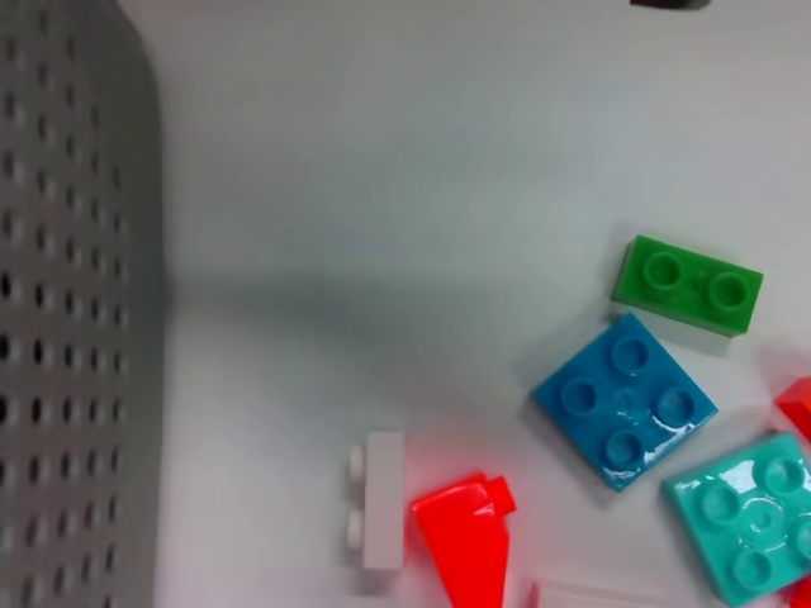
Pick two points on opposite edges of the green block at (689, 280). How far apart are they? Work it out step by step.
Real span ≈ 1.6 cm
Opposite edges: (677, 320), (698, 255)
Span in pixels = sqrt((698 - 677)^2 + (320 - 255)^2) = 68 px
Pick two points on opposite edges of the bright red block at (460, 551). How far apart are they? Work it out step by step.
Real span ≈ 1.8 cm
Opposite edges: (434, 563), (507, 532)
Span in pixels = sqrt((507 - 434)^2 + (563 - 532)^2) = 79 px
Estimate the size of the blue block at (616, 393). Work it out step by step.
Real span ≈ 3.0 cm
Opposite edges: (581, 351), (666, 452)
Span in pixels = sqrt((666 - 581)^2 + (452 - 351)^2) = 132 px
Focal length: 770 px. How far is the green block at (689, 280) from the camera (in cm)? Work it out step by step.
Distance = focal length * real span / span in pixels = 770 * 1.6 / 68 = 18.1 cm
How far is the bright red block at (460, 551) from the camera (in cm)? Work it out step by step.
Distance = focal length * real span / span in pixels = 770 * 1.8 / 79 = 17.5 cm
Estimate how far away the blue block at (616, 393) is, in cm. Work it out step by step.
Distance = focal length * real span / span in pixels = 770 * 3.0 / 132 = 17.5 cm
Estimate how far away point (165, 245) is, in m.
0.202
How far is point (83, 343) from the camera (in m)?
0.150
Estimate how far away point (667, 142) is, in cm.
19.9
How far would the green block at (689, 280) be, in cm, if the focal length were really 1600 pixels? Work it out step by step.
Distance = focal length * real span / span in pixels = 1600 * 1.6 / 68 = 37.6 cm
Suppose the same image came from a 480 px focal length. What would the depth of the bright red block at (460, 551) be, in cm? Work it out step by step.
Distance = focal length * real span / span in pixels = 480 * 1.8 / 79 = 10.9 cm
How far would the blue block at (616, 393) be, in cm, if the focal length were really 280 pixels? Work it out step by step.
Distance = focal length * real span / span in pixels = 280 * 3.0 / 132 = 6.4 cm
